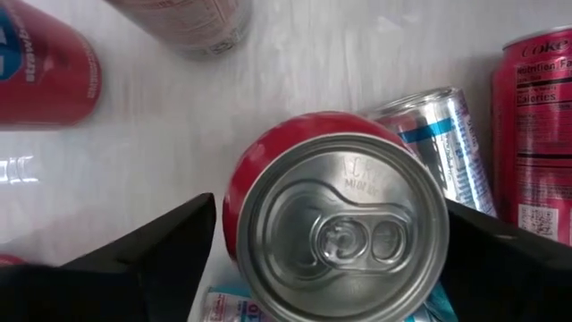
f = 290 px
Which way, left or right in the camera's view, would the silver-topped can at (427, 116) move if kicked on the side turned away from the red can at (533, 75)?

right

If the silver-topped can at (427, 116) were pushed to the right in the image, would it end up nearer the photo's centre?

no

